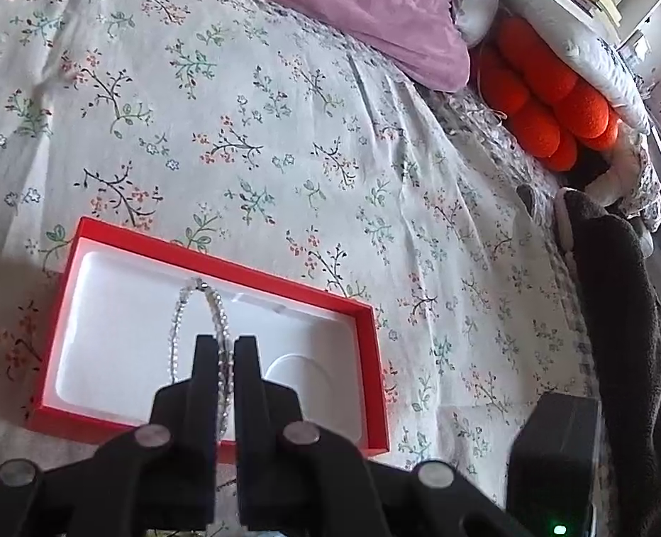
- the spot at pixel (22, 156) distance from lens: 20.5 cm
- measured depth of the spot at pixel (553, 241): 62.5 cm
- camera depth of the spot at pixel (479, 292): 47.7 cm
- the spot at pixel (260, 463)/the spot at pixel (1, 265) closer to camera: The spot at pixel (260, 463)
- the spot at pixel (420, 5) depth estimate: 62.4 cm
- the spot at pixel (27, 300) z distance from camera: 18.3 cm
